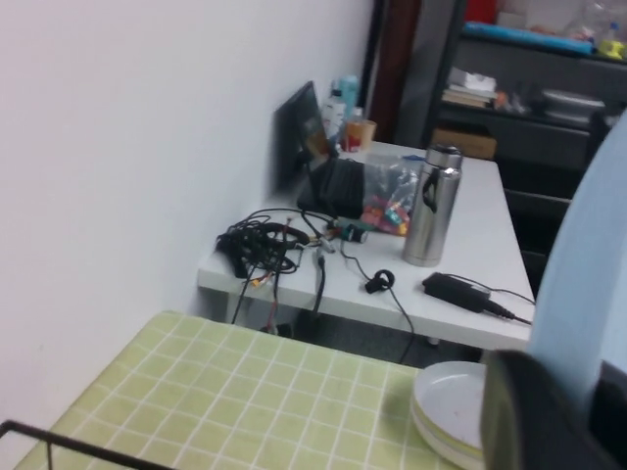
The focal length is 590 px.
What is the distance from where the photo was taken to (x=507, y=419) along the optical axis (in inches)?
3.35

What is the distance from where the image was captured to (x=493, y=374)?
0.10m

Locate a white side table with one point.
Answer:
(392,265)

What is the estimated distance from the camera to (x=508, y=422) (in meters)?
0.08

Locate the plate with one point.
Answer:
(588,284)
